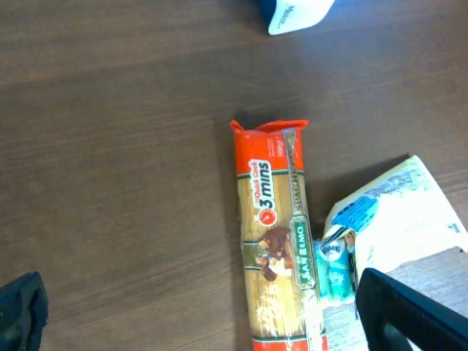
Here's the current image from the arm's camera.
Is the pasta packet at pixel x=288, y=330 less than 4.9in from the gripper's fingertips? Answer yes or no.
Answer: no
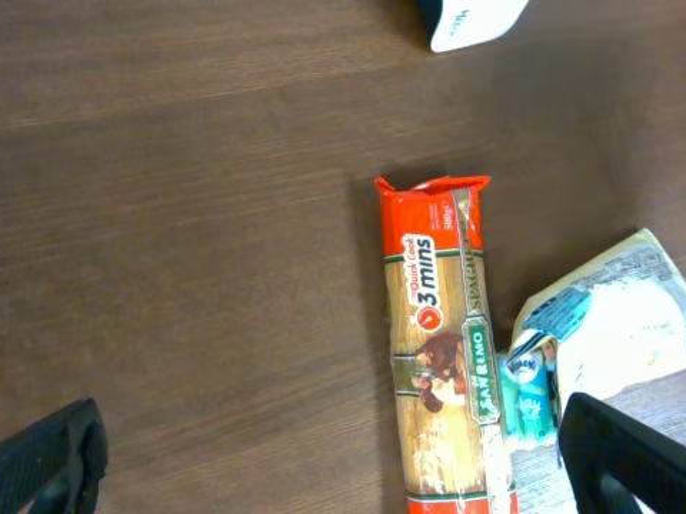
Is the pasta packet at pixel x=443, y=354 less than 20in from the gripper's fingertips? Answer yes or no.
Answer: yes
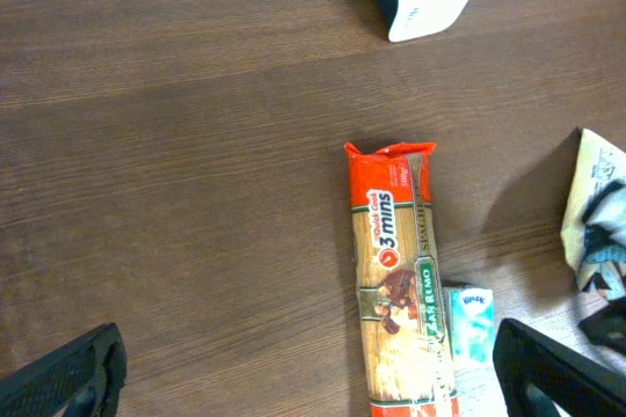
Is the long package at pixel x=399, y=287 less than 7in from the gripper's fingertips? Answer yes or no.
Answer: no
